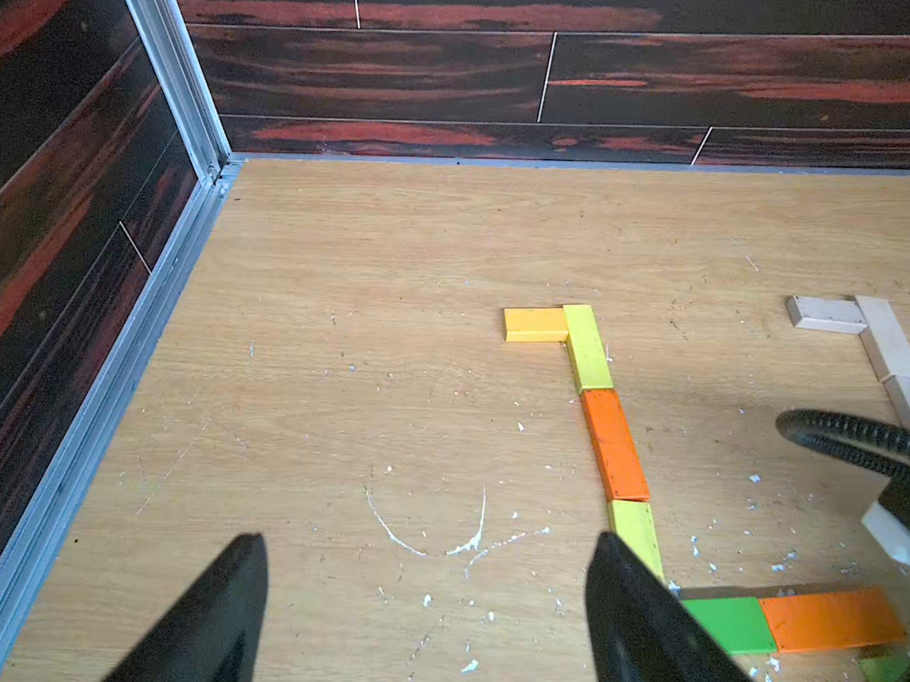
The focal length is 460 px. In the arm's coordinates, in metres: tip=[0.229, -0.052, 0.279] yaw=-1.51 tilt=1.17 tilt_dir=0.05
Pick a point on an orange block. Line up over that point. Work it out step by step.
Orange block: at (613, 442)
Spot straight below the gripper: (413, 662)
Offset right in the image ≈ 0.165 m
Offset up in the image ≈ 0.134 m
Image right, in the arm's axes = (cos(yaw), sin(yaw)) = (cos(-1.51), sin(-1.51)) = (0.061, -0.998)
Image up, in the arm's axes = (-sin(yaw), cos(yaw)) = (0.998, 0.061)
Move = offset right × image right + offset up × image up = 0.165 × (0.061, -0.998) + 0.134 × (0.998, 0.061) = (0.144, -0.156) m
Target = tip + move = (0.229, -0.052) + (0.144, -0.156) = (0.373, -0.208) m
Distance to move = √(0.144² + (-0.156)²) = 0.212 m
Lined up before moving (within 0.02 m)? 0.212 ≥ 0.02, so no
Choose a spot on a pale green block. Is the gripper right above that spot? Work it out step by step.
Pale green block: at (586, 339)
Spot straight below the gripper: (413, 662)
Offset right in the image ≈ 0.165 m
Offset up in the image ≈ 0.228 m
Image right, in the arm's axes = (cos(yaw), sin(yaw)) = (cos(-1.51), sin(-1.51)) = (0.061, -0.998)
Image up, in the arm's axes = (-sin(yaw), cos(yaw)) = (0.998, 0.061)
Move = offset right × image right + offset up × image up = 0.165 × (0.061, -0.998) + 0.228 × (0.998, 0.061) = (0.238, -0.151) m
Target = tip + move = (0.229, -0.052) + (0.238, -0.151) = (0.467, -0.203) m
Distance to move = √(0.238² + (-0.151)²) = 0.282 m
Lined up (within 0.02 m)? 0.282 ≥ 0.02, so no
